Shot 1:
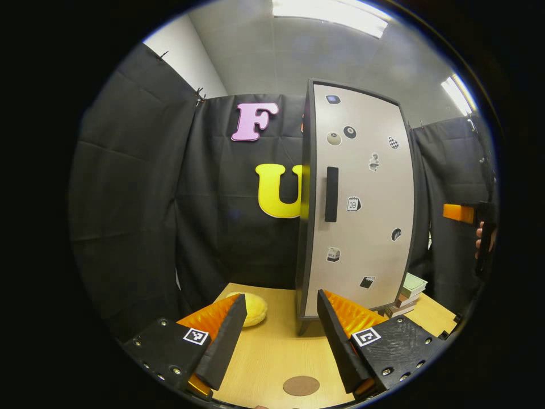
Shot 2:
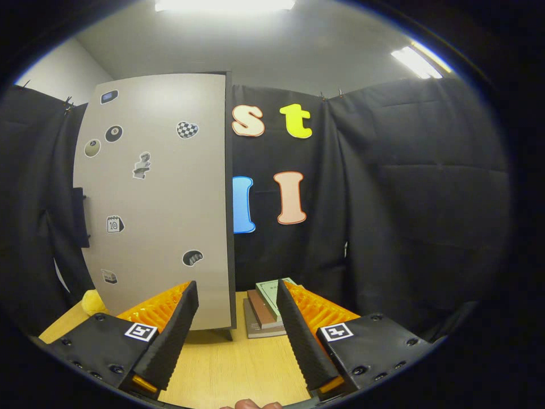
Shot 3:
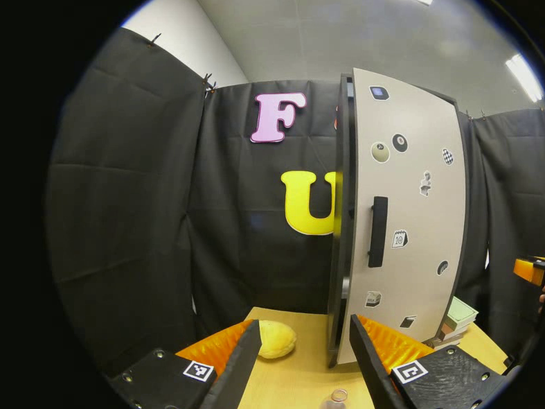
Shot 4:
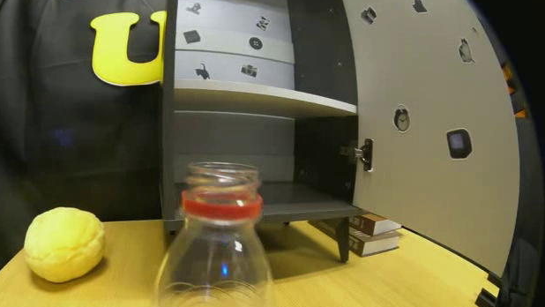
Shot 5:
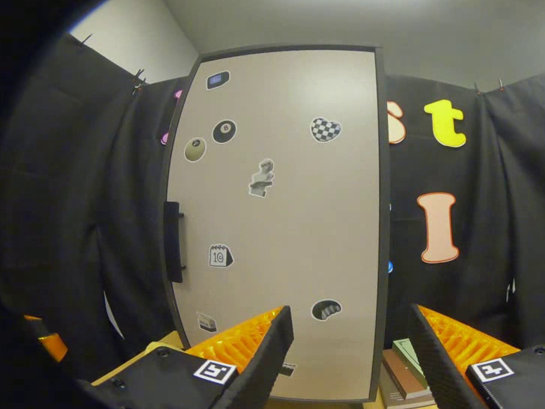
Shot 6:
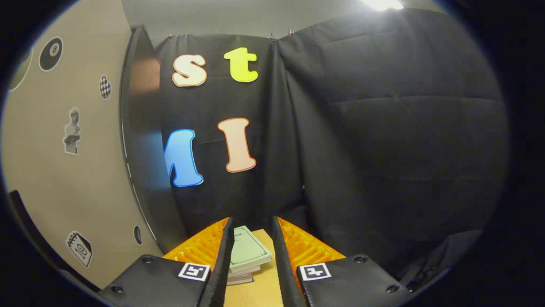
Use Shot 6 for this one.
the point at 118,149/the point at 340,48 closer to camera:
The point at 118,149.
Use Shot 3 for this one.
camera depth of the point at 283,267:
951 millimeters.
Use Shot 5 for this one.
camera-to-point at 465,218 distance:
757 millimeters.
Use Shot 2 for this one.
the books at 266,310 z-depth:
572 millimeters.
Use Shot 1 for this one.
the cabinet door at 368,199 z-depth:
452 millimeters.
